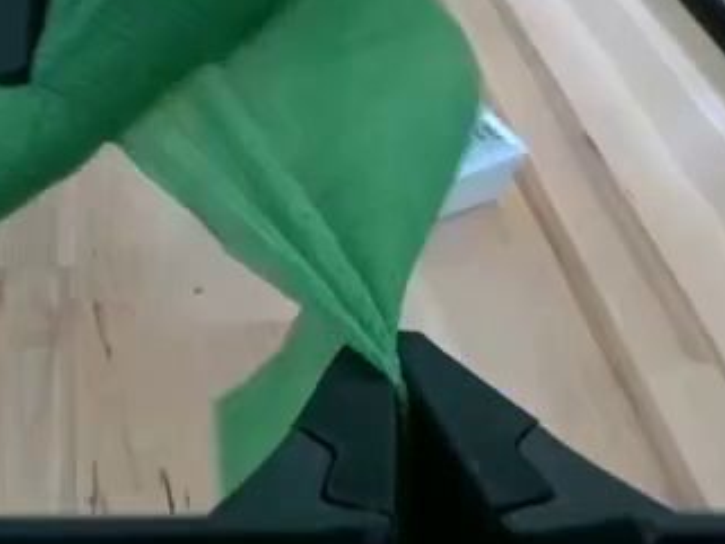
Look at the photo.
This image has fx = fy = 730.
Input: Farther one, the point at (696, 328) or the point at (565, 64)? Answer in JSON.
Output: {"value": "point at (565, 64)"}
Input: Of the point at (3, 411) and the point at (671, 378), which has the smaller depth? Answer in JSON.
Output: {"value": "point at (3, 411)"}
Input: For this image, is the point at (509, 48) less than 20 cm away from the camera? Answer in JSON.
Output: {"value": false}
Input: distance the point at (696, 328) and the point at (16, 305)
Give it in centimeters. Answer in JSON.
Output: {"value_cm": 28.3}
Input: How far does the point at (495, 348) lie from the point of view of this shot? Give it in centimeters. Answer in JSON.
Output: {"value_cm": 30.0}
